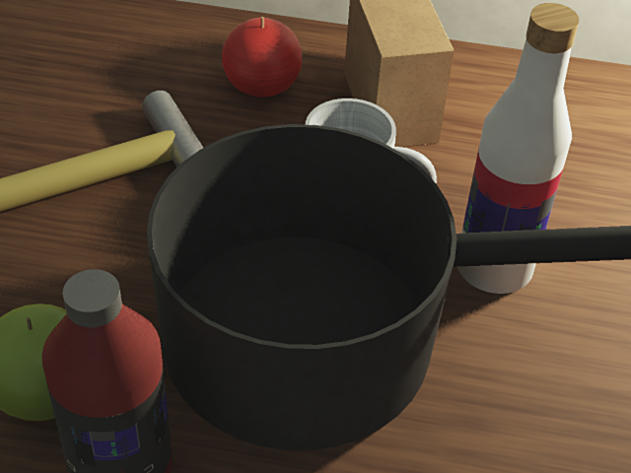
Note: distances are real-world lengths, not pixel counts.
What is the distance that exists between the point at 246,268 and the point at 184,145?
5.00 inches

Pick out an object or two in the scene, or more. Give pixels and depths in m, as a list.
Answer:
- bottle (106, 381): 0.593 m
- box (400, 64): 0.862 m

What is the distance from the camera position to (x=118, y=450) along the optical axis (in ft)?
2.082

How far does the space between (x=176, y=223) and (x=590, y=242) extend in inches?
11.05

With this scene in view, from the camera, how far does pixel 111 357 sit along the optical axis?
0.590 meters

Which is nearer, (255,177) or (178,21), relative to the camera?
(255,177)

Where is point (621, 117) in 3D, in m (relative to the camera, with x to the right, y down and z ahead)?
(0.274, -0.106, 0.969)

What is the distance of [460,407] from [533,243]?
134 millimetres

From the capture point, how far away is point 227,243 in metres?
0.827

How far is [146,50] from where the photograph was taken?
1.007 meters

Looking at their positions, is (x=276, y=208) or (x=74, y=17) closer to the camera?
(x=276, y=208)

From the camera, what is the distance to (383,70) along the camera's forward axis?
2.831 feet

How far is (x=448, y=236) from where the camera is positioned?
70.3 centimetres

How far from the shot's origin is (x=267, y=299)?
80.2 cm

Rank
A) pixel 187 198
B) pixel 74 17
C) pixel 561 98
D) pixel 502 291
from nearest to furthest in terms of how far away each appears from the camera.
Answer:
pixel 561 98 → pixel 187 198 → pixel 502 291 → pixel 74 17

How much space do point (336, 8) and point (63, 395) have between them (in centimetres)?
78.3

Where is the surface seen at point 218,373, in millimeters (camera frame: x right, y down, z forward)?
(-61, 86, 677)

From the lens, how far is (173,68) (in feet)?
3.250
